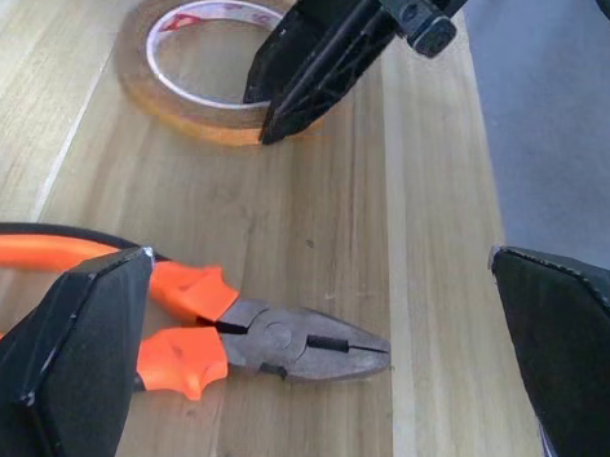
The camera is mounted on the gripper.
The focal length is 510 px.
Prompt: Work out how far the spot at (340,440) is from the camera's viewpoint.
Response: 167 millimeters

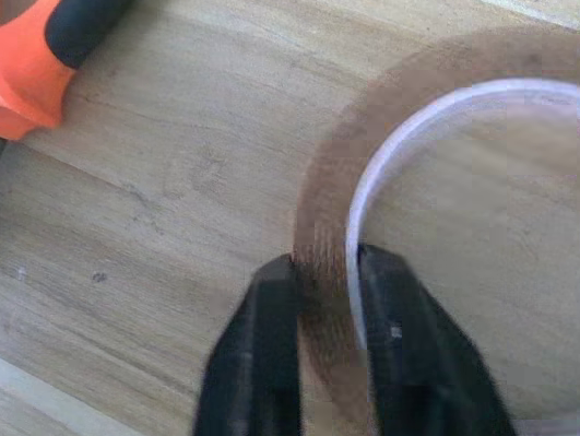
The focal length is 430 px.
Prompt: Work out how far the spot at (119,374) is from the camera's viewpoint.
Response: 114 millimeters

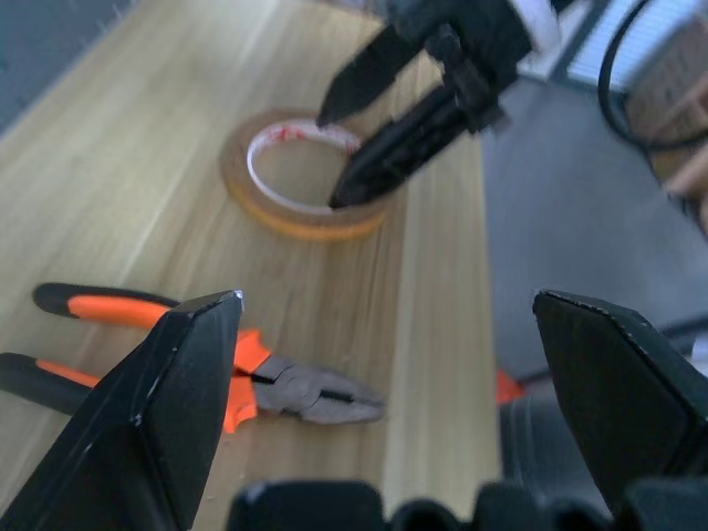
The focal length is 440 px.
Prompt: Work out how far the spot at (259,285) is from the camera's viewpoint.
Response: 223 millimeters

